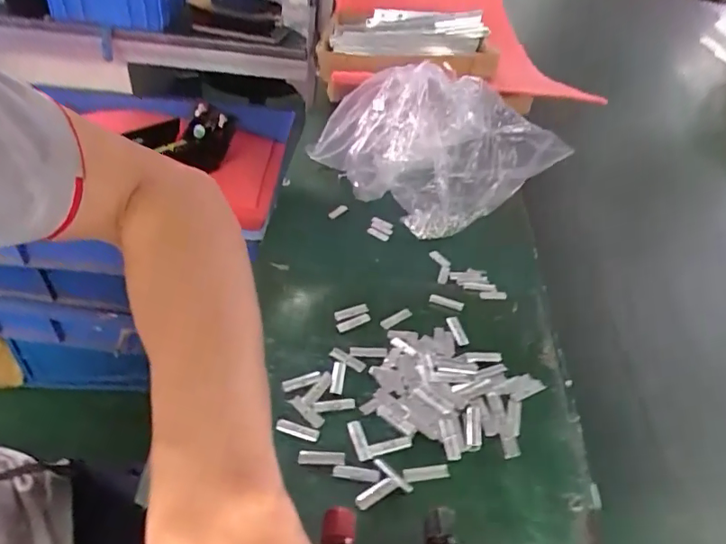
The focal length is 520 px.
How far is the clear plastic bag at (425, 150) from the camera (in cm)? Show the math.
Edges: (354, 89), (505, 202)
Actual span ≈ 20.5 cm
Span in the image = √((505 − 354)² + (202 − 89)²) = 189 px
Depth = focal length × actual span / span in the image = 520 × 20.5 / 189 = 56.4 cm
